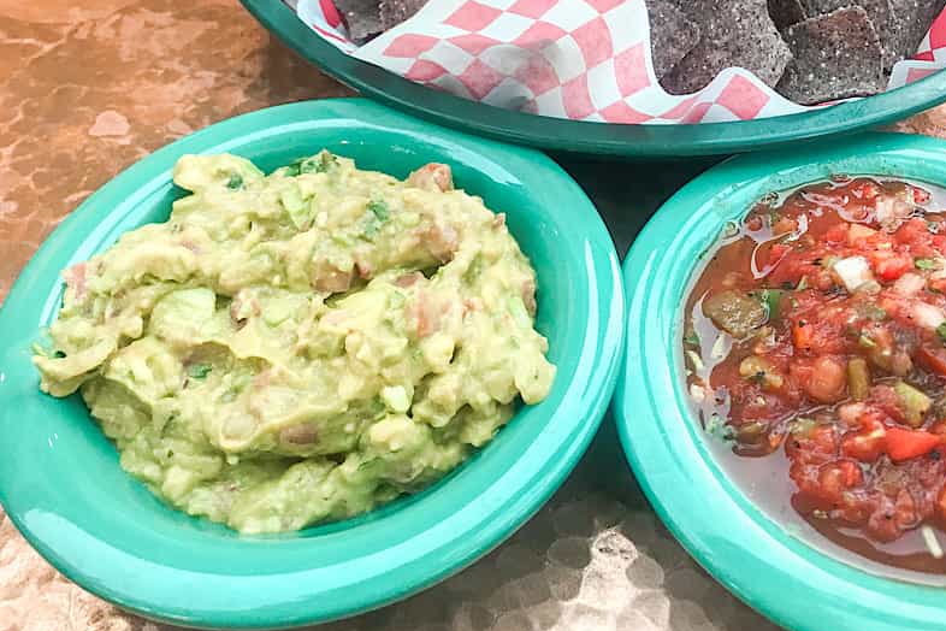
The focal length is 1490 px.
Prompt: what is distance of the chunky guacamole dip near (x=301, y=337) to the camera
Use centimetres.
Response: 32.9

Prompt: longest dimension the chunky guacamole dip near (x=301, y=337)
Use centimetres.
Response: 11.0

